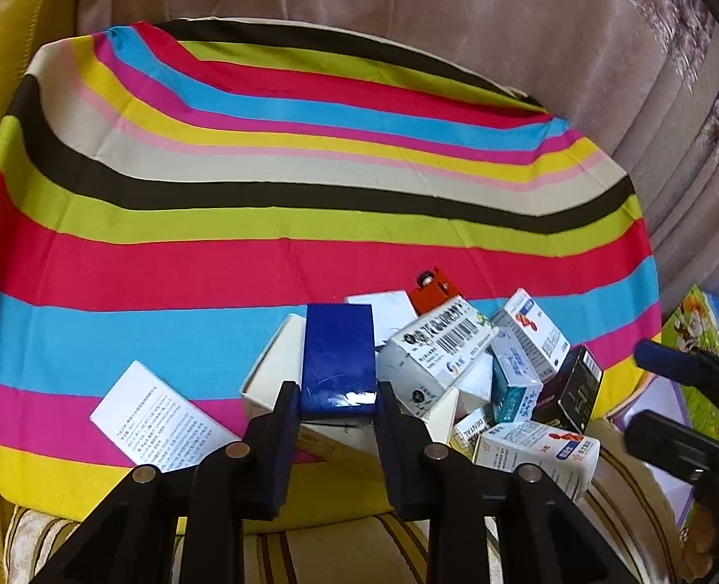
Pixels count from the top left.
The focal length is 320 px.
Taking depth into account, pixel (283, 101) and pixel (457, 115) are 33.2 cm apart.
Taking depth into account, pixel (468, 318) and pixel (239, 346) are 13.8 cm apart.
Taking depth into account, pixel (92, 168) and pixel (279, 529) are 33.1 cm apart.
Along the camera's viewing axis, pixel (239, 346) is 18.8 cm out.
